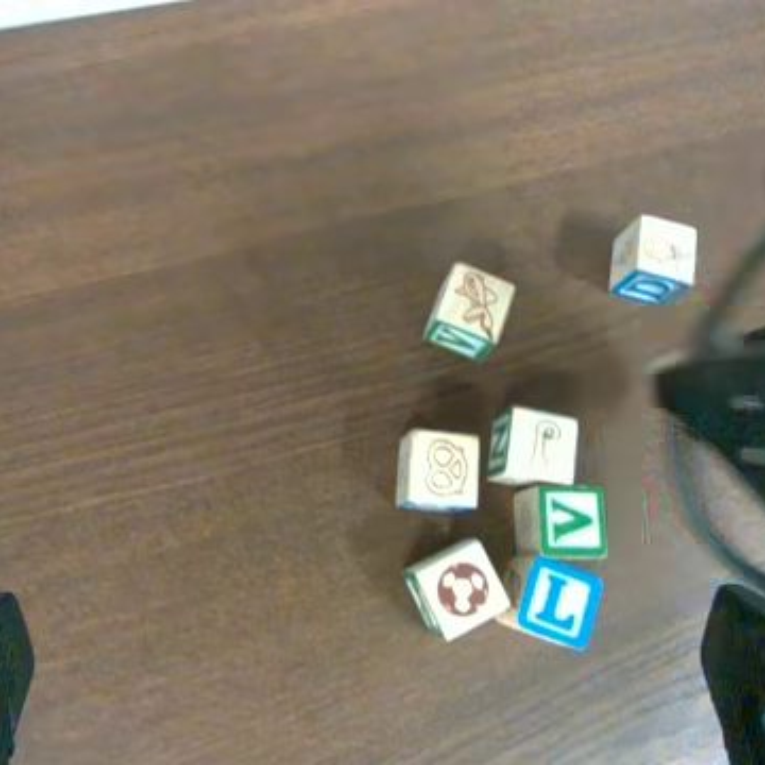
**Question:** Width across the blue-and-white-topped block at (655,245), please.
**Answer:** Roughly 0.038 metres.

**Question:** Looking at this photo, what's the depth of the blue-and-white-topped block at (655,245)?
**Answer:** Roughly 0.334 metres.

